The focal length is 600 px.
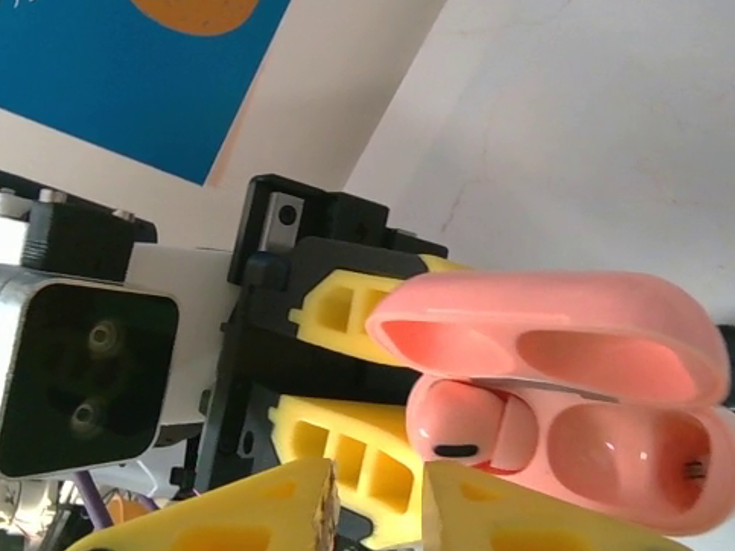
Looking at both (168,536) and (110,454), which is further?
(110,454)

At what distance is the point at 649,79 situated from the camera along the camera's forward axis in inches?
15.32

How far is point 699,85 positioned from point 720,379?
1.127 ft

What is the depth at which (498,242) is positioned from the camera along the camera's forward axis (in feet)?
1.506

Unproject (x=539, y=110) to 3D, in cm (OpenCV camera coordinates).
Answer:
(13.5, -12.9, 46.5)

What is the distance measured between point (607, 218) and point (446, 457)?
1.049 feet

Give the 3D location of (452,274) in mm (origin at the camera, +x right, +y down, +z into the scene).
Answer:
(15, 0, 103)

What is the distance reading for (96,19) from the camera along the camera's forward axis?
22.69 inches

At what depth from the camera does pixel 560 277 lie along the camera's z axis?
8.8 cm

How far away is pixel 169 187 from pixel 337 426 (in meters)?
0.603

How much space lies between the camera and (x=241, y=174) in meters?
0.706

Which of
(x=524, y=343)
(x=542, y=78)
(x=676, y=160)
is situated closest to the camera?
(x=524, y=343)

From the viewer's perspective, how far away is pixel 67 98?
0.600 metres

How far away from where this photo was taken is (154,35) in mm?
602

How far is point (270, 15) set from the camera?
2.083 feet

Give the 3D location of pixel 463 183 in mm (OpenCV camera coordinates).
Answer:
(83, -79, 514)

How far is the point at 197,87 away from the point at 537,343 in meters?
0.623

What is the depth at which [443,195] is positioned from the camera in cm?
53.1

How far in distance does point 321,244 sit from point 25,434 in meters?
0.076

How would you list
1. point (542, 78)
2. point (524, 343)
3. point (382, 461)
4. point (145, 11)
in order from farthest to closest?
point (145, 11) → point (542, 78) → point (382, 461) → point (524, 343)

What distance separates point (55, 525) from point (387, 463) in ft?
4.446

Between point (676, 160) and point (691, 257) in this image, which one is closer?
point (691, 257)

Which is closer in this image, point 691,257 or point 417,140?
point 691,257
